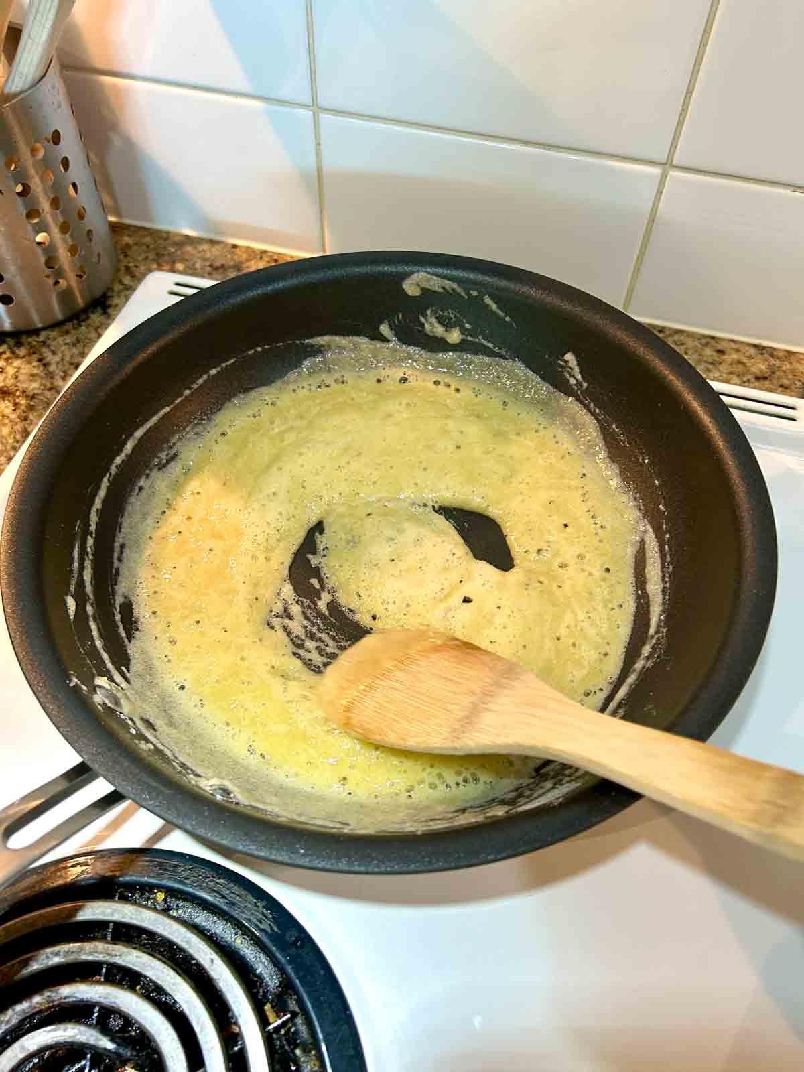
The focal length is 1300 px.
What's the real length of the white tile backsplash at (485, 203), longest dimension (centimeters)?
I'd put the white tile backsplash at (485, 203) at 13.7 centimeters.
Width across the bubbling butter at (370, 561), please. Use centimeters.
18.9 centimeters or so.
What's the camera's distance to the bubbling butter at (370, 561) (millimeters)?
About 540 millimeters from the camera.
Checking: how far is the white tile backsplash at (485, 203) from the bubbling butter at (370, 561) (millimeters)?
roughly 160 millimeters
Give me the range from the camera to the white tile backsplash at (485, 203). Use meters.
The depth is 0.554 meters.
